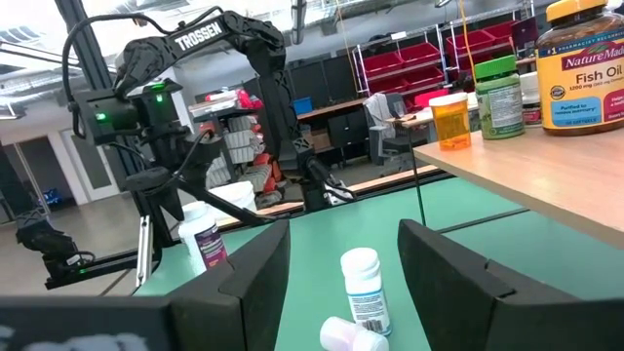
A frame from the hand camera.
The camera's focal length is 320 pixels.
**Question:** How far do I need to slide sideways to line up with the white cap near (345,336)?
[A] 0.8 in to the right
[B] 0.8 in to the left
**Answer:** [A] 0.8 in to the right

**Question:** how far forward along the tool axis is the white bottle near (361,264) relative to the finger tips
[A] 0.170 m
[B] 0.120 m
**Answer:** [A] 0.170 m

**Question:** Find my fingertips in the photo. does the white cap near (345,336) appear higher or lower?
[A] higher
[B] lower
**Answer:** [B] lower

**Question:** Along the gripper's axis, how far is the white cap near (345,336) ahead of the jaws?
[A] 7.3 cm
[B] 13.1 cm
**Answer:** [B] 13.1 cm

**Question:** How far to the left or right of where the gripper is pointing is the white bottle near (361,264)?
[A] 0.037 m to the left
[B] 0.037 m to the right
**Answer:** [B] 0.037 m to the right

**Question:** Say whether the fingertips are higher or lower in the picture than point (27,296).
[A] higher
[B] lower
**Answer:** [A] higher

